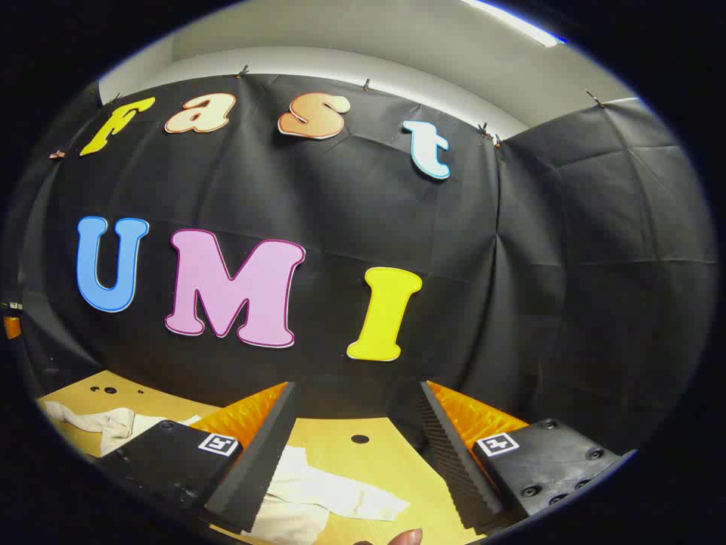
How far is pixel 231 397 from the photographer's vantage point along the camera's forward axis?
1.875 feet

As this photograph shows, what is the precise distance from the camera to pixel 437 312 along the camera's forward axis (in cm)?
73.9

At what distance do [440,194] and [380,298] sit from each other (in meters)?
0.458

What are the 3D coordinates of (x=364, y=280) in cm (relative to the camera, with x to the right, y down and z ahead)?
(0.5, 2.5, 66.1)

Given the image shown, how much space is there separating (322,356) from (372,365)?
162 mm

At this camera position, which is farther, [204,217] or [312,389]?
[312,389]

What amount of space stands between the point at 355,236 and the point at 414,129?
58.0 cm

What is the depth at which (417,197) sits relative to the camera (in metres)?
0.733

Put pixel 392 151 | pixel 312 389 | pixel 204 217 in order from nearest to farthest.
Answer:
pixel 204 217
pixel 312 389
pixel 392 151

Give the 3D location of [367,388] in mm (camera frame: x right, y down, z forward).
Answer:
(20, 425, 700)

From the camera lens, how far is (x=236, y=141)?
56.2 centimetres

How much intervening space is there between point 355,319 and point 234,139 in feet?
2.375

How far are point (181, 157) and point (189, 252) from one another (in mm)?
347

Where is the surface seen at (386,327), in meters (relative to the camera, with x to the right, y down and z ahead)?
(0.067, 0.178, 0.676)

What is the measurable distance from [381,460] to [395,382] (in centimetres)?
31.2

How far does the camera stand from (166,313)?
48.5cm

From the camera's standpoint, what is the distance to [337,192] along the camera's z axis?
64.8 centimetres

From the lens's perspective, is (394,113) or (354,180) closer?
(354,180)

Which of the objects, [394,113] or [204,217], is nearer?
[204,217]

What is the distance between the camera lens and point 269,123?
610 millimetres

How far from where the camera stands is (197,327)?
0.510 metres

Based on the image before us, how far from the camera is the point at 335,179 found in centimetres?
64.9

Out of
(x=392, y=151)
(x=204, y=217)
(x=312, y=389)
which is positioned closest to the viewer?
(x=204, y=217)
